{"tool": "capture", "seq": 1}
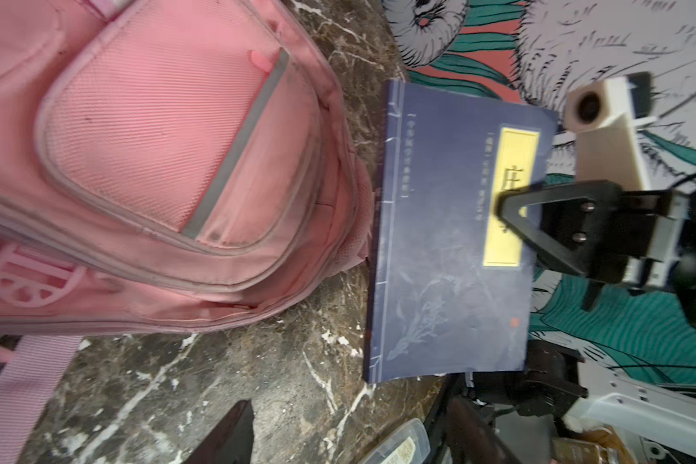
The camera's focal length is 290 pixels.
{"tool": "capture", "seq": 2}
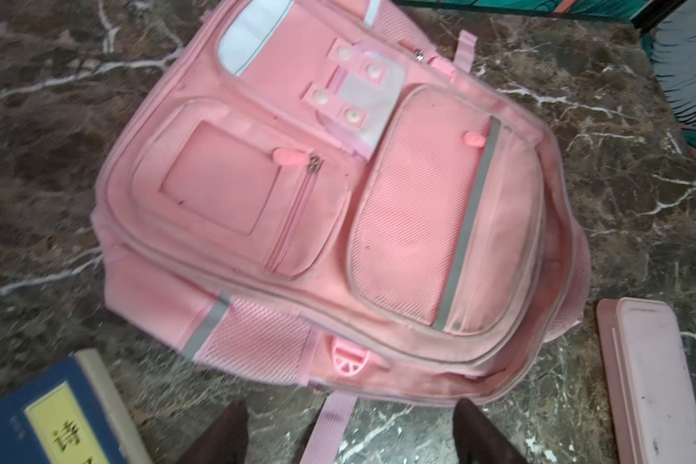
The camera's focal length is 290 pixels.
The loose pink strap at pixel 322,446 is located 187 millimetres from the end effector's fingertips.
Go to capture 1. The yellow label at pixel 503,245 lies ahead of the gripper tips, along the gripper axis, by 129 millimetres.
